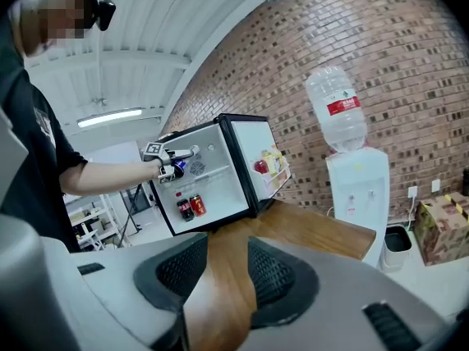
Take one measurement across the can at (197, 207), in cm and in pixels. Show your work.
Actual span: about 11.6 cm
Edge pixels: (193, 195), (201, 215)
Span in the image = sqrt((201 - 193)^2 + (215 - 195)^2) = 22 px
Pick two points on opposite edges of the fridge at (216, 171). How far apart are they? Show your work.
Actual span: about 47.2 cm
Edge pixels: (198, 125), (236, 219)
Span in the image = sqrt((236 - 198)^2 + (219 - 125)^2) = 101 px
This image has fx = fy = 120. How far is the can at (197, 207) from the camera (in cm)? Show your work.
Depth = focal length * actual span / span in the image = 120 * 11.6 / 22 = 63.3 cm
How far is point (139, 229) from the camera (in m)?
3.35
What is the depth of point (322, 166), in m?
0.92
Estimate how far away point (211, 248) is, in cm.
44.2
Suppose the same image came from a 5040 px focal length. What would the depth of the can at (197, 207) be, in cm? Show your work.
Depth = focal length * actual span / span in the image = 5040 * 11.6 / 22 = 2657.5 cm
